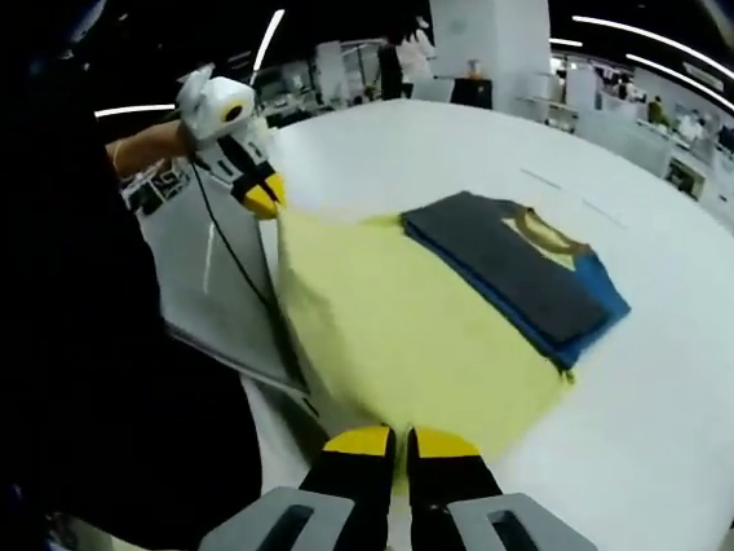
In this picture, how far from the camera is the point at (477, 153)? It's about 621 mm away.
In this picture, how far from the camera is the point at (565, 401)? It's about 177 mm away.
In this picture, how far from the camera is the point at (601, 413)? It's about 153 mm away.
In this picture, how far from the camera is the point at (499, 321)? It's about 250 mm away.
